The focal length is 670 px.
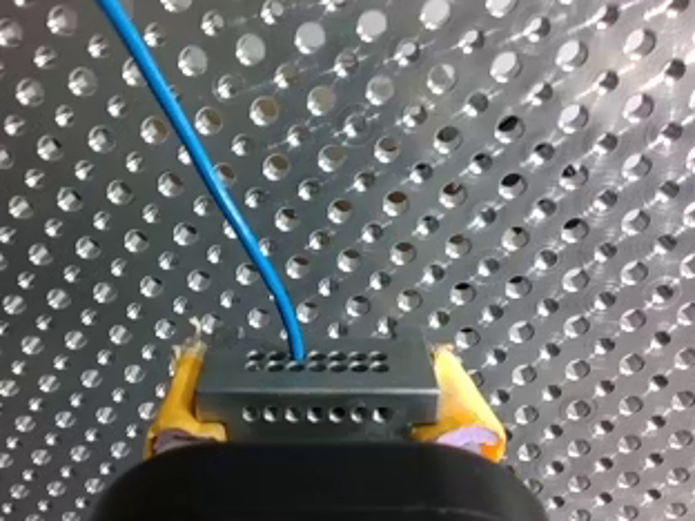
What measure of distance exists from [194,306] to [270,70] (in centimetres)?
9.8

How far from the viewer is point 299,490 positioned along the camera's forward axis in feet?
0.254

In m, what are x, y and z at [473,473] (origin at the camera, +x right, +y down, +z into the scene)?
(0.015, 0.026, 0.082)

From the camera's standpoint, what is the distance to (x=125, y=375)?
28.3cm

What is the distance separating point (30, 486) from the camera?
31.4 centimetres

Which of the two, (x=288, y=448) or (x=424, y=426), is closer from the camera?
(x=288, y=448)

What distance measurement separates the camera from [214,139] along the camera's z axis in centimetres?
23.5

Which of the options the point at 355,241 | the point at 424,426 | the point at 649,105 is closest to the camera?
the point at 424,426

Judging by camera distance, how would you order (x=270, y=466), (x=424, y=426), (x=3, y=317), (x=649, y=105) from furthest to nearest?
(x=3, y=317) > (x=649, y=105) > (x=424, y=426) > (x=270, y=466)

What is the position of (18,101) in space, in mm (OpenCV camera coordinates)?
(-115, -56, 232)

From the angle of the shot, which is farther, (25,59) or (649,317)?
(649,317)

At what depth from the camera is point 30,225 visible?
253 mm

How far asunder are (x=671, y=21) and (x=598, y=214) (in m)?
0.064

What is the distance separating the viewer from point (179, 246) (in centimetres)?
25.4

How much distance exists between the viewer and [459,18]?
0.216 meters

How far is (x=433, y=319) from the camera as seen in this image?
0.874 ft

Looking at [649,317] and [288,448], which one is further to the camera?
[649,317]

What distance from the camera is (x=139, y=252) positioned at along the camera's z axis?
0.840 ft

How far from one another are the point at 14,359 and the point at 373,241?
16.4cm

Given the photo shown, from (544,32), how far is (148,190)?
145 millimetres

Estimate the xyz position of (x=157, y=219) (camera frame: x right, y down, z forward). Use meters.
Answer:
(-0.072, -0.016, 0.251)

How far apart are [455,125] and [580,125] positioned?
0.133ft
